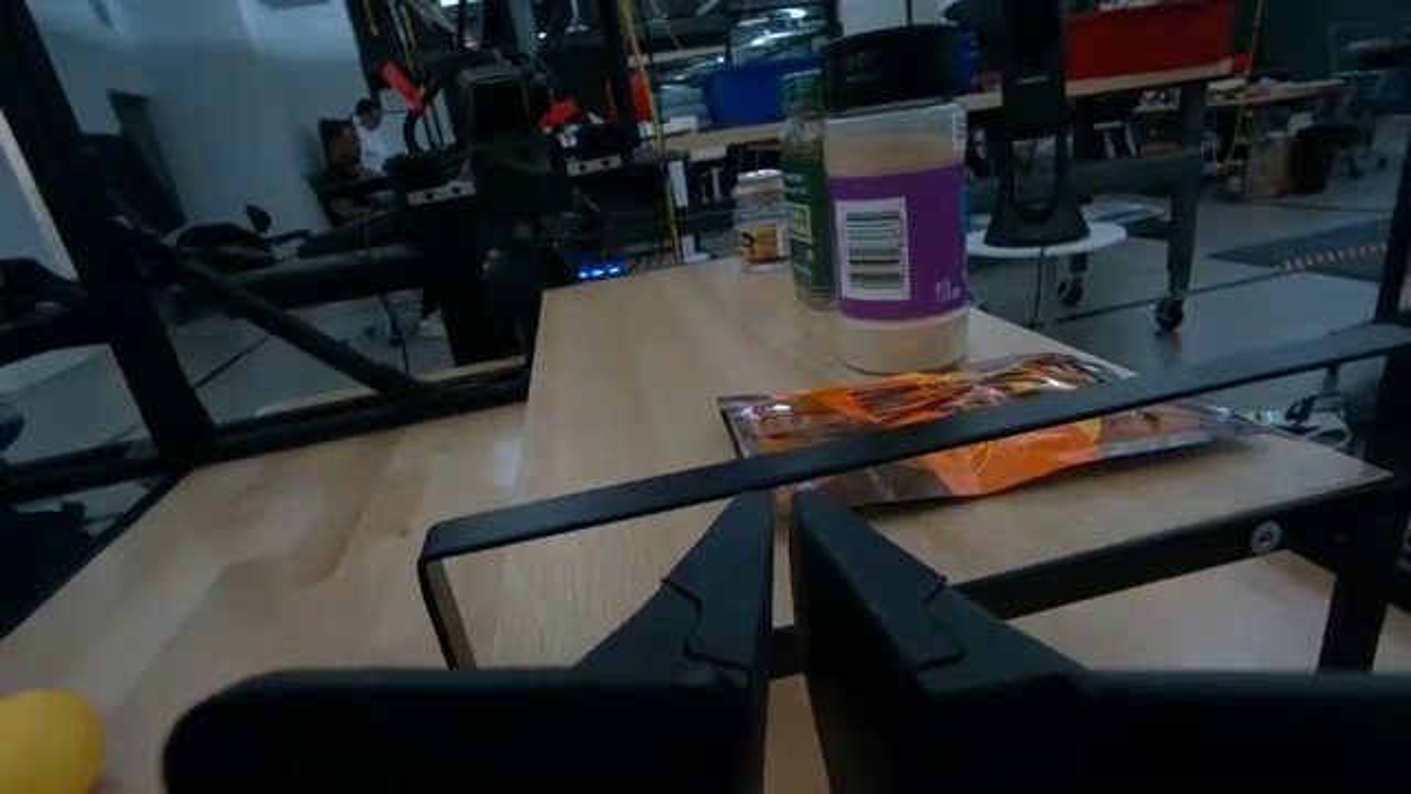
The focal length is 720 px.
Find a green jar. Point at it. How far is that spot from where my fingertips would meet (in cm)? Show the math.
Where the fingertips would meet: at (783, 522), depth ≈ 10.9 cm
Green jar: at (801, 142), depth ≈ 32.9 cm
Ahead = object depth - fingertip depth = 32.9 - 10.9 = 22.0 cm
Right of the fingertips ≈ 3.0 cm
Down from the fingertips ≈ -13.7 cm
Distance = √(ahead² + right² + down²) = √(22.0² + 3.0² + (-13.7)²) = 26.1 cm
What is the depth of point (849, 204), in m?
0.242
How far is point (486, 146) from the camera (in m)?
0.555
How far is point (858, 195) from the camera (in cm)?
23.9
